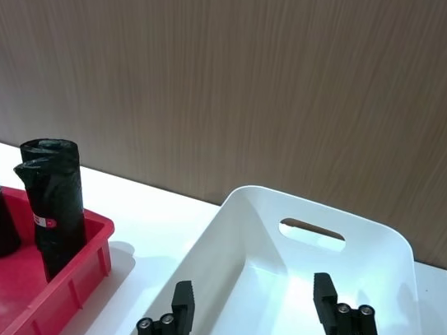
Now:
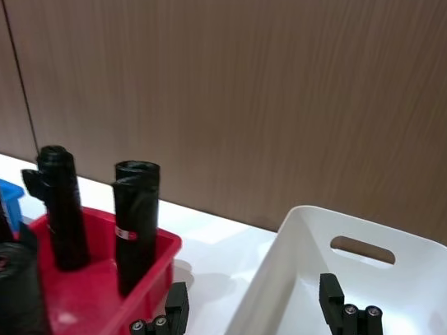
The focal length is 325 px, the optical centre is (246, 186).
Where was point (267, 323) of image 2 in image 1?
[207, 311]
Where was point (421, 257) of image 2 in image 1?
[372, 241]
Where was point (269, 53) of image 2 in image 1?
[211, 10]
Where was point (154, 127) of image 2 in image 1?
[94, 96]
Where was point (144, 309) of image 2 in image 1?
[70, 300]
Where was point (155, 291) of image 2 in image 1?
[84, 280]
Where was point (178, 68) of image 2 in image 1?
[112, 27]
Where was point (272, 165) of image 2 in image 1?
[223, 138]
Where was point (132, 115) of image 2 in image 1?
[68, 82]
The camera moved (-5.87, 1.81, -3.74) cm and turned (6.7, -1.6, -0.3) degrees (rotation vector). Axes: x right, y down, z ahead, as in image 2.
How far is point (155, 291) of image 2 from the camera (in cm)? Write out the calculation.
Match in image 1: (84, 280)
Lens distortion: small
With the camera's turn undone = (84, 280) rotated by (-6.7, 1.6, 0.3) degrees = (88, 320)
Shift in x = 88 - 155 = -67 px
Pixels from centre = 88 - 246 = -158 px
Depth = (focal length × move right - pixels from centre × move ahead) / shift = (325 × (-5.87) - (-158) × (-3.74)) / (-67) = (-1907.75 - 590.92) / (-67) = -2498.67 / (-67) = 37.3 cm
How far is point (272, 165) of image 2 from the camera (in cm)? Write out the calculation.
Match in image 1: (223, 138)
Lens distortion: small
With the camera's turn undone = (223, 138) rotated by (-6.7, 1.6, 0.3) degrees = (232, 176)
Shift in x = 232 - 272 = -40 px
Pixels from centre = 232 - 246 = -14 px
Depth = (focal length × move right - pixels from centre × move ahead) / shift = (325 × (-5.87) - (-14) × (-3.74)) / (-40) = (-1907.75 - 52.36) / (-40) = -1960.11 / (-40) = 49.0 cm
